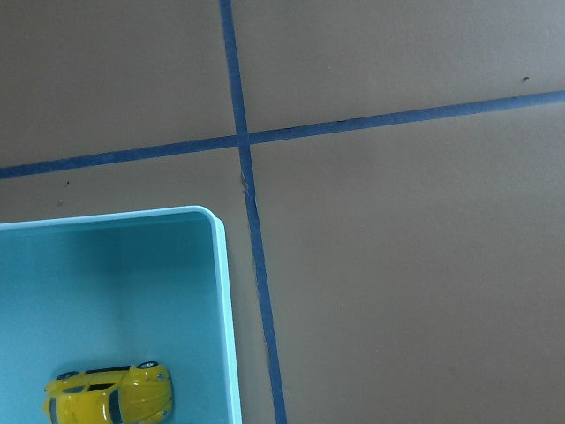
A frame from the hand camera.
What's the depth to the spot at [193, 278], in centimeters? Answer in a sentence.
The depth of the spot at [193, 278] is 36.6cm.
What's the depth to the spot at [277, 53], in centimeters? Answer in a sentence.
The depth of the spot at [277, 53] is 36.8cm.
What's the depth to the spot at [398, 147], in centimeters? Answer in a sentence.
The depth of the spot at [398, 147] is 37.0cm.
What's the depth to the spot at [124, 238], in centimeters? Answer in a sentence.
The depth of the spot at [124, 238] is 36.4cm.
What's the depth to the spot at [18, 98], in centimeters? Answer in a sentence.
The depth of the spot at [18, 98] is 36.4cm.
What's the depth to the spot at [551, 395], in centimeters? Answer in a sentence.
The depth of the spot at [551, 395] is 37.3cm.
